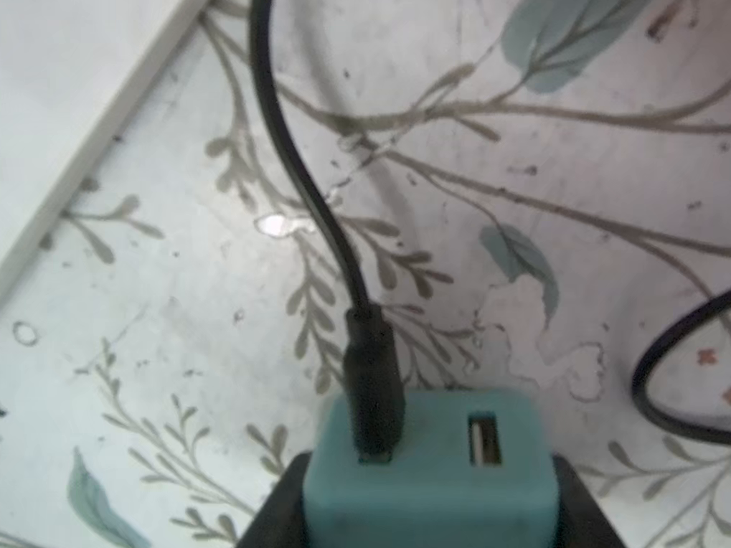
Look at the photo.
Can you tell how far the spot at 340,284 is from the camera? Answer in cm.

9.2 cm.

The spot at 468,109 and the spot at 38,395: which of them is farther from the lens?

The spot at 38,395.

What's the camera's distance to the spot at 341,21? Answer in cm.

7.2 cm.

Okay, the spot at 114,14 versus the spot at 66,430: which one's closer to the camera?

The spot at 114,14.

distance from camera to the spot at 4,234? Answer in cm.

8.2 cm.

